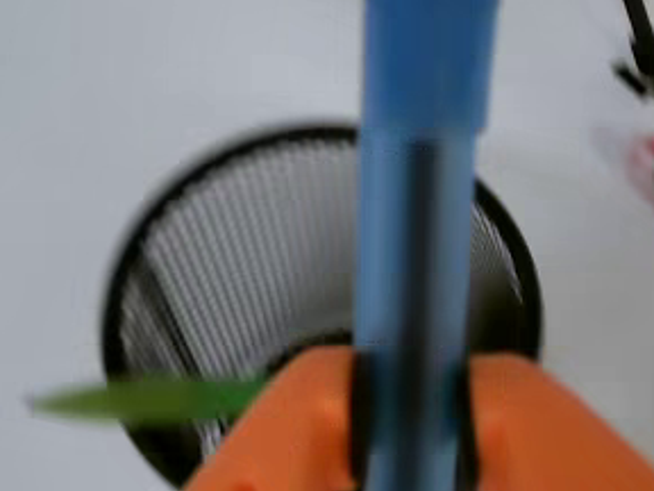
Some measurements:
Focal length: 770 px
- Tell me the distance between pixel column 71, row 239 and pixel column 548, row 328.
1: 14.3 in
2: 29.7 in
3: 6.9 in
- 3
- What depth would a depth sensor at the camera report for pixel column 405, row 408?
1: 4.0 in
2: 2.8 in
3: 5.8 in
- 1
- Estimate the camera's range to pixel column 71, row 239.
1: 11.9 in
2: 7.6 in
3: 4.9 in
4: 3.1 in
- 1
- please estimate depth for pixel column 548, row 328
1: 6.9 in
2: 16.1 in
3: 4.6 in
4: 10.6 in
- 4
